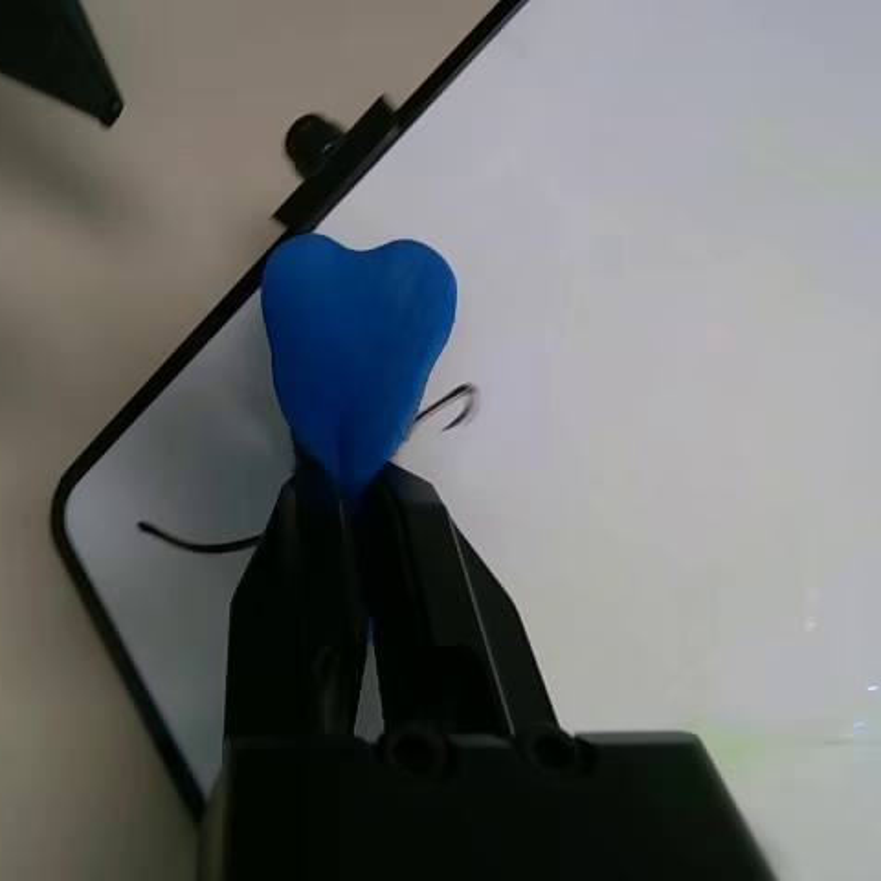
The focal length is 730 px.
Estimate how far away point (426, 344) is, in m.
0.118
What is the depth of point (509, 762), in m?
0.066
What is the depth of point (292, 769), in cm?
6.4
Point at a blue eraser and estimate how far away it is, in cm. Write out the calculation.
Position in the image: (356, 320)
Edge pixels: (273, 360), (430, 370)
Apparent size = sqrt((430 - 273)**2 + (370 - 360)**2) = 157 px
Real size ~ 2.8 cm
Distance from the camera = focal length * real size / apparent size = 730 * 2.8 / 157 = 13.0 cm
